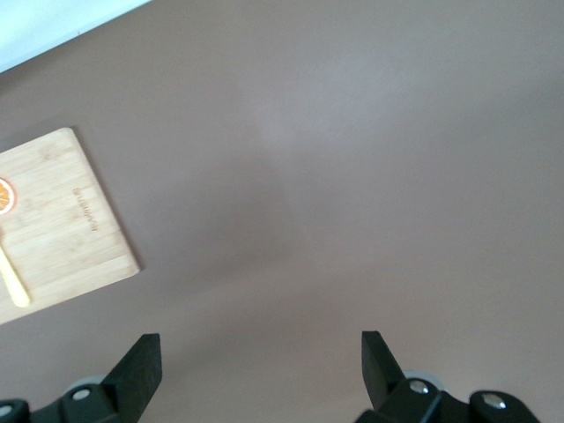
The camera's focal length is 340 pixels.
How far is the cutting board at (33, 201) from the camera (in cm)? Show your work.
Actual size ≈ 23.9 cm
Edges: (14, 148), (70, 297)
Apparent size = sqrt((70 - 14)^2 + (297 - 148)^2) = 159 px
Distance = focal length * actual size / apparent size = 340 * 23.9 / 159 = 51.1 cm
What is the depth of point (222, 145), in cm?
50.0
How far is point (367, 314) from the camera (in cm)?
55.2
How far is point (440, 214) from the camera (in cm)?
51.6
